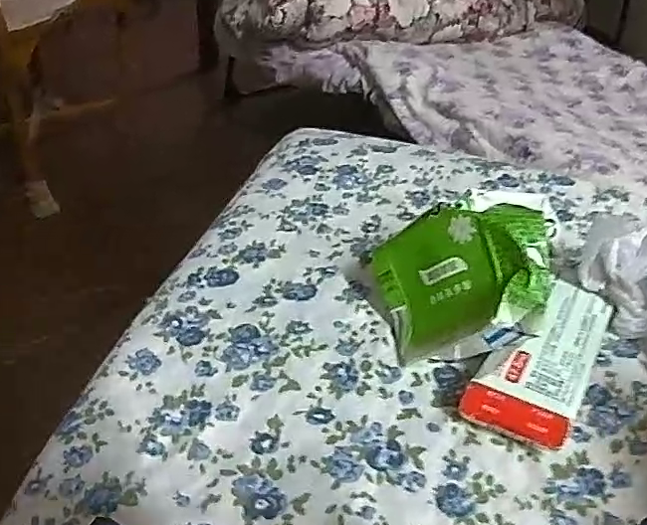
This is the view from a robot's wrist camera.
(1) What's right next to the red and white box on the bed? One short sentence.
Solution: A crumpled green package is right next to it.
(2) Need depth of the green packet at (x=449, y=283) from the camera. Use a full sentence.
Solution: In camera coordinates, the green packet at (x=449, y=283) has a depth of 252 millimetres.
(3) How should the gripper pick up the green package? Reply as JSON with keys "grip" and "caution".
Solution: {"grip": "close gently on the smoother, boxier part", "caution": "the crumpled end may bend or tear, so don't squeeze hard"}
(4) Is the spot at pixel (x=86, y=64) out past 1000 millimetres from the camera?
Solution: Yep.
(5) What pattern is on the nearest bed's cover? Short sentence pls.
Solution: It has blue flowers with green leaves on a white background.
(6) 1900 millimetres: is the spot at pixel (x=479, y=76) farther than that from the camera?
Solution: Nope.
